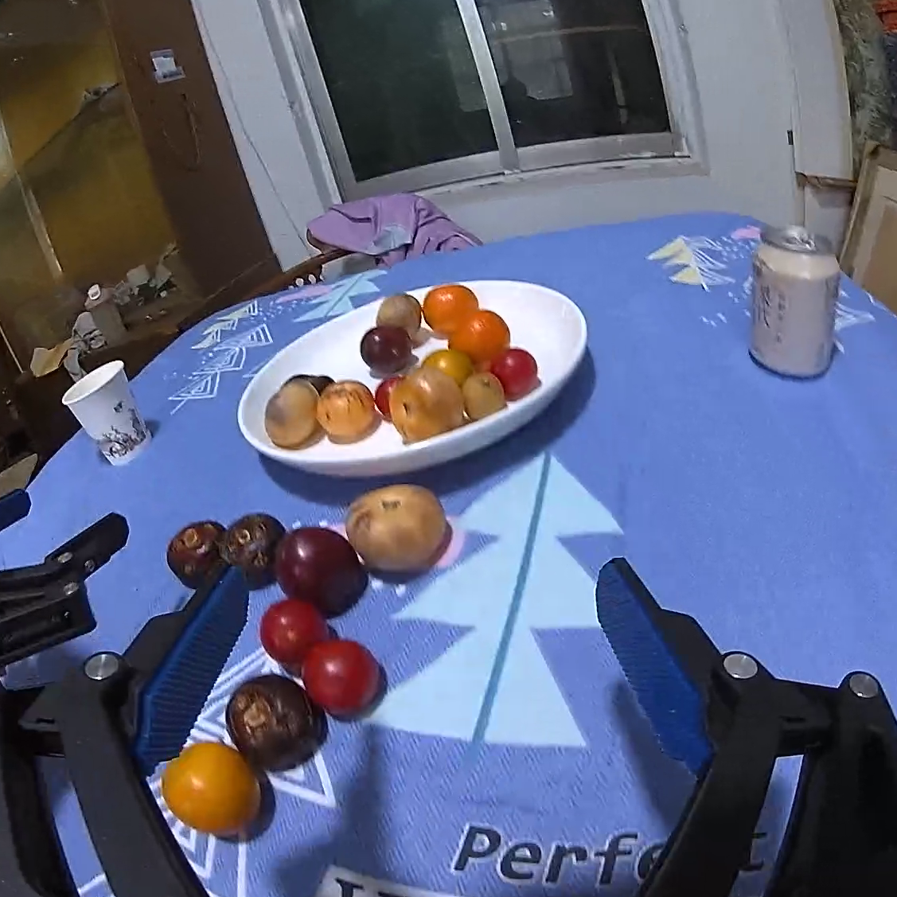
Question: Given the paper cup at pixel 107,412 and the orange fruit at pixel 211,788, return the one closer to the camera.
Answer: The orange fruit is nearer the lens.

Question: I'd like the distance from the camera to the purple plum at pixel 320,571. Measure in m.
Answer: 0.208 metres from the camera.

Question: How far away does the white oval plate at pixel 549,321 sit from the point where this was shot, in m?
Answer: It's 0.358 metres away.

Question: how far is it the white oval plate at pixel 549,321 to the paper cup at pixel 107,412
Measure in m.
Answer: It comes to 0.394 metres.

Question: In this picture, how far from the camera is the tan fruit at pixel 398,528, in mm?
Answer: 216 millimetres from the camera.

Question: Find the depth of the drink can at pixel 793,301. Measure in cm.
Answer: The depth is 23.2 centimetres.

